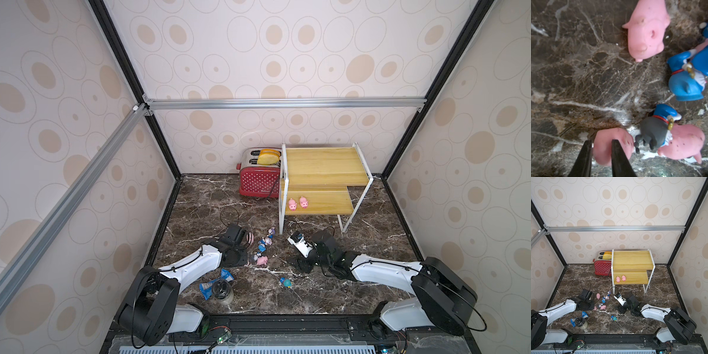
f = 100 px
[request] Tell me how far into the scene the dark marble floor at (537, 76) sits, measured from the camera.
A) 173 millimetres
B) 368 millimetres
C) 39 millimetres
D) 82 millimetres
[reply] D) 82 millimetres
[request] Figure out whether the spot at pixel (703, 109) or the spot at pixel (657, 29) is nearer the camera.
A) the spot at pixel (703, 109)
B) the spot at pixel (657, 29)
[reply] B) the spot at pixel (657, 29)
[request] Which has the larger distance to the camera, the spot at pixel (694, 156) or the spot at pixel (604, 155)?
A) the spot at pixel (694, 156)
B) the spot at pixel (604, 155)
[reply] A) the spot at pixel (694, 156)
[request] how far apart the dark marble floor at (537, 76) and the spot at pixel (657, 29)
A) 114 millimetres
B) 238 millimetres
[reply] A) 114 millimetres
[request] Estimate the distance from the camera to the spot at pixel (581, 93).
A) 137 millimetres
B) 98 millimetres
C) 70 millimetres
[reply] B) 98 millimetres
[request] How far does the camera sit from the spot at pixel (576, 21)?
A) 51 millimetres
B) 88 millimetres
C) 260 millimetres
D) 151 millimetres
[reply] B) 88 millimetres
[request] camera to the spot at pixel (591, 8) distance pls
A) 91 millimetres
B) 48 millimetres
C) 172 millimetres
D) 25 millimetres
[reply] A) 91 millimetres
